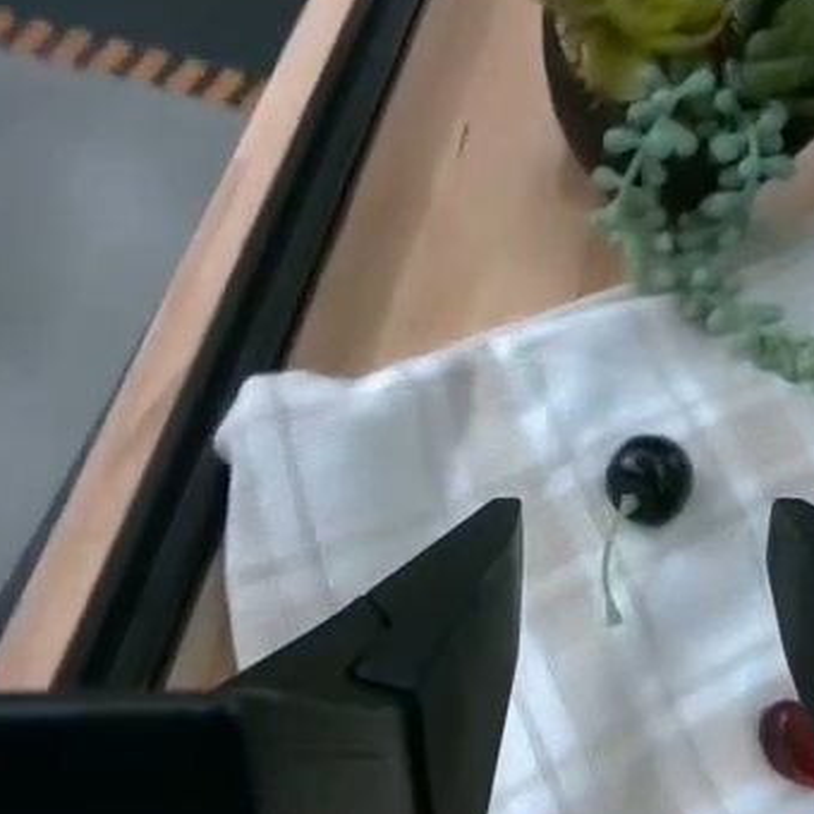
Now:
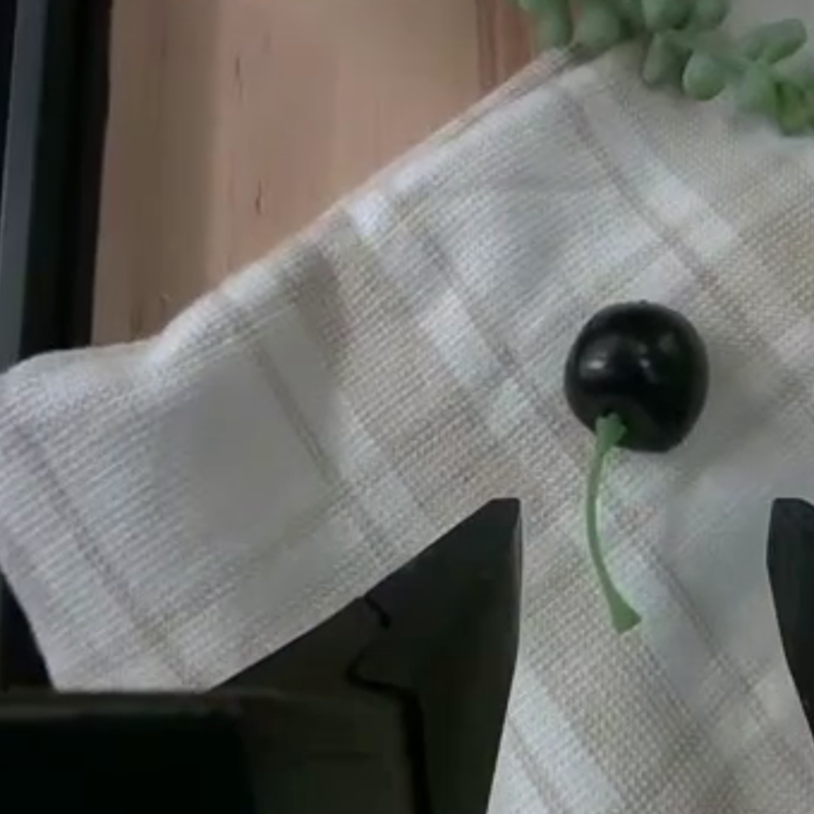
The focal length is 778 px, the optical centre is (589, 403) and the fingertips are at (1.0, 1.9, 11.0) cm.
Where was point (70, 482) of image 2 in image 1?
[299, 449]
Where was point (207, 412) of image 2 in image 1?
[384, 433]
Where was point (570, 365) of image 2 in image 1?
[613, 459]
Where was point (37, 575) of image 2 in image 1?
[258, 500]
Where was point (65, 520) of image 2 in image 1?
[289, 471]
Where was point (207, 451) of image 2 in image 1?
[377, 456]
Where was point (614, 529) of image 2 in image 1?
[615, 570]
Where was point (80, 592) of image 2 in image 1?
[281, 519]
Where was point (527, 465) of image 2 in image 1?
[565, 521]
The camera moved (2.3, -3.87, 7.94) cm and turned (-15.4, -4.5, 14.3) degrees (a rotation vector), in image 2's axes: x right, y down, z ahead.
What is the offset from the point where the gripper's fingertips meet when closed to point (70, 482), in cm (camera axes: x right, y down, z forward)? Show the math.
Same point in image 1: (299, 449)
Lens distortion: small
Without the rotation = (299, 449) rotated by (15.4, 4.5, -14.3) degrees = (358, 304)
Disparity in x = 358 - 70 = 288 px
Pixels from centre = 358 - 589 = -231 px
Depth = (focal length × move right - pixels from centre × move ahead) / disparity = (778 × 2.3 - (-231) × 7.94) / 288 = (1789.4 - (-1834.14)) / 288 = 3623.54 / 288 = 12.6 cm
Right of the camera = (x - centre x) × depth / focal length = (70 - 589) × 12.6 / 778 = -8.4 cm
Down from the camera = (y - centre y) × depth / focal length = (482 - 403) × 12.6 / 778 = 1.3 cm
Offset = (right, down, depth) - fingertips = (-8.4, 1.3, 12.6) - (1.0, 1.9, 11.0) = (-9.4, -0.6, 1.6) cm
Between the fingers? no
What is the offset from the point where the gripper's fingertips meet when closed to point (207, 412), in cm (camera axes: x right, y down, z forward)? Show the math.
Same point in image 1: (384, 433)
Lens distortion: small
Without the rotation = (384, 433) rotated by (15.4, 4.5, -14.3) degrees = (432, 267)
Disparity in x = 432 - 207 = 225 px
Pixels from centre = 432 - 589 = -157 px
Depth = (focal length × move right - pixels from centre × move ahead) / disparity = (778 × 2.3 - (-157) × 7.94) / 225 = (1789.4 - (-1246.58)) / 225 = 3035.98 / 225 = 13.5 cm
Right of the camera = (x - centre x) × depth / focal length = (207 - 589) × 13.5 / 778 = -6.6 cm
Down from the camera = (y - centre y) × depth / focal length = (412 - 403) × 13.5 / 778 = 0.2 cm
Offset = (right, down, depth) - fingertips = (-6.6, 0.2, 13.5) - (1.0, 1.9, 11.0) = (-7.6, -1.7, 2.5) cm
Between the fingers? no
